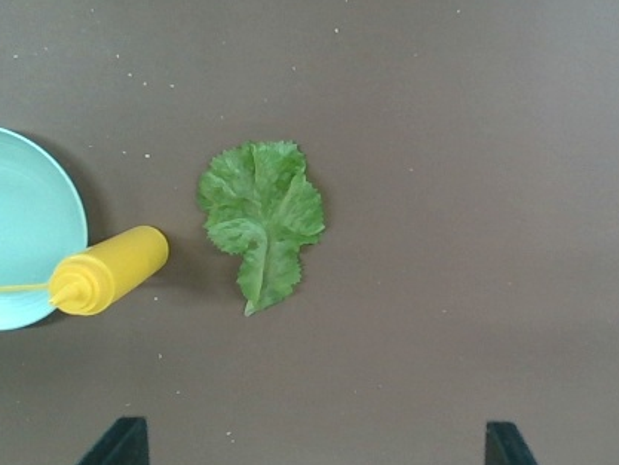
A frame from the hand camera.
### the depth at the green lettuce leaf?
0.55 m

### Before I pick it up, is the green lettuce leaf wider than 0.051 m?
yes

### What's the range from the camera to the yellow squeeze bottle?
0.44 m

